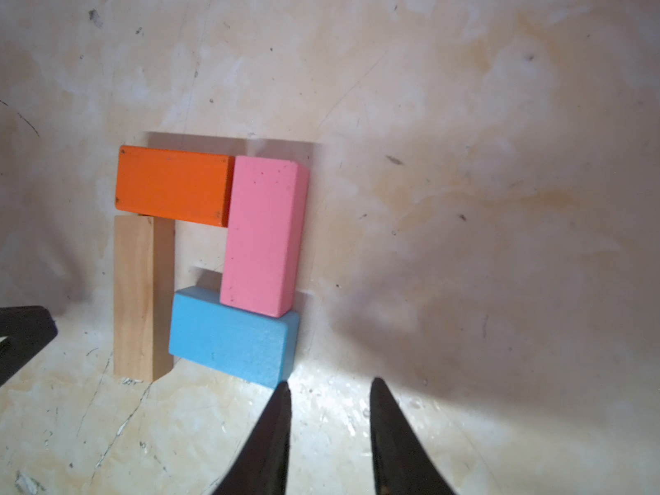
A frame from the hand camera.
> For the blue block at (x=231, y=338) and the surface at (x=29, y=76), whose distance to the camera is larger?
The surface at (x=29, y=76)
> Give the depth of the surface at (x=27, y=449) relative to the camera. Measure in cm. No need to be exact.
17 cm
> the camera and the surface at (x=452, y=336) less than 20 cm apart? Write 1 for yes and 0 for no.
1
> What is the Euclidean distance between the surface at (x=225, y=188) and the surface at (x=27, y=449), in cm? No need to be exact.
21 cm
